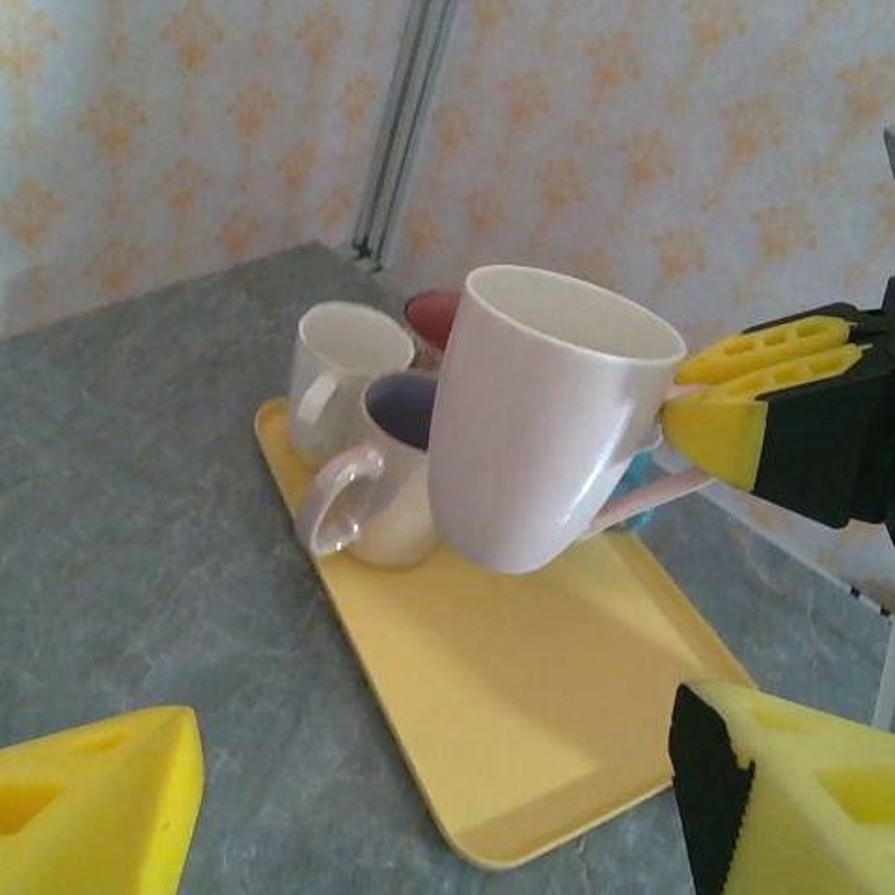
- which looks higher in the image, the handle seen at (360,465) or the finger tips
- the handle seen at (360,465)
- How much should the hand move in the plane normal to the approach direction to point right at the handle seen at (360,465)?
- left by 44 mm, down by 131 mm
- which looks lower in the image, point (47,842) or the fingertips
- point (47,842)
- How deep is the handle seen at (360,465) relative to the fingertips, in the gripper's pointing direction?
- about 327 mm
